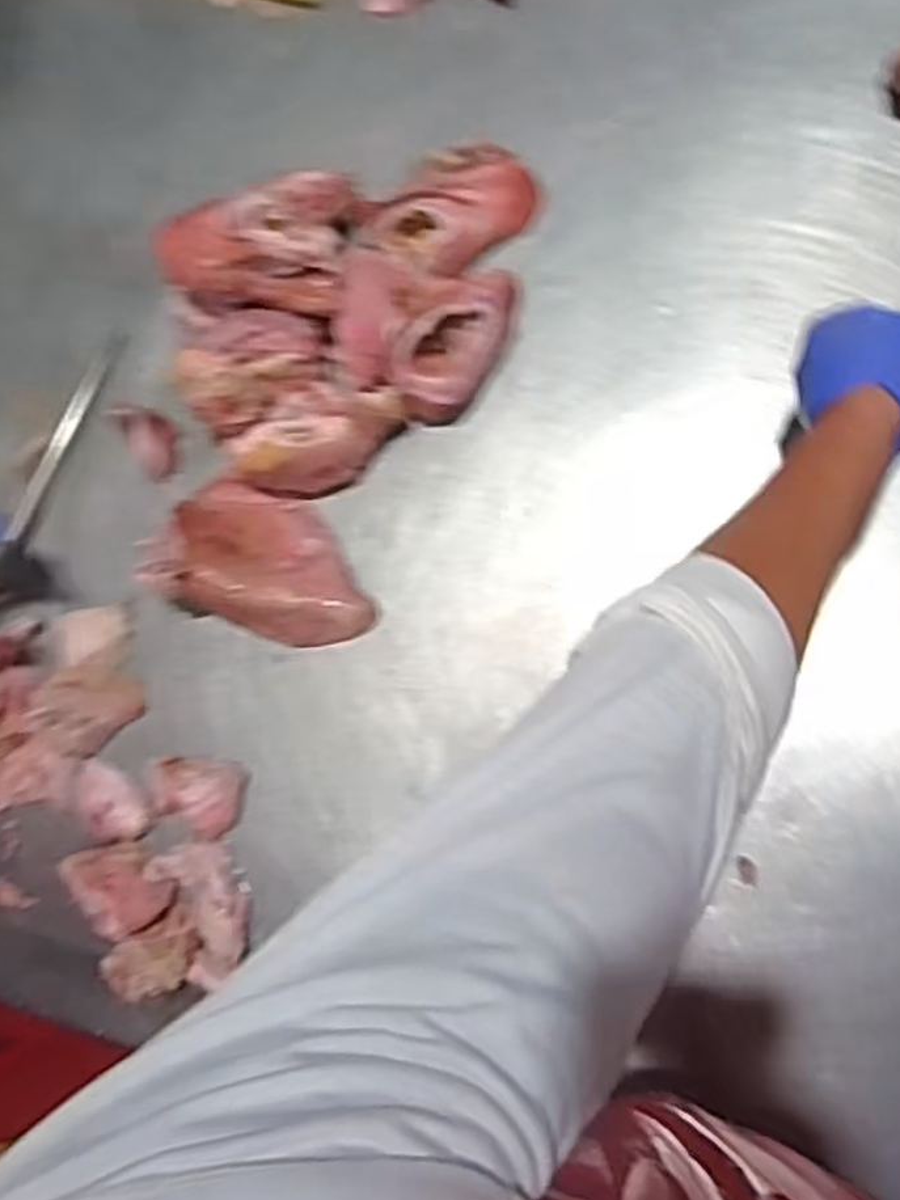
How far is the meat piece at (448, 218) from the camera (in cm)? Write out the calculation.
Edges: (402, 261), (518, 158)
Real span ≈ 11.6 cm
Apparent span = √((518 - 402)² + (261 - 158)²) = 155 px
Focal length ≈ 960 px
Distance from the camera = focal length × real span / apparent span = 960 × 11.6 / 155 = 71.8 cm
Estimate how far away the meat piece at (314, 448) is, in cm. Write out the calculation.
Edges: (260, 490), (384, 388)
Real span ≈ 11.6 cm
Apparent span = √((384 - 260)² + (490 - 388)²) = 161 px
Distance from the camera = focal length × real span / apparent span = 960 × 11.6 / 161 = 69.2 cm
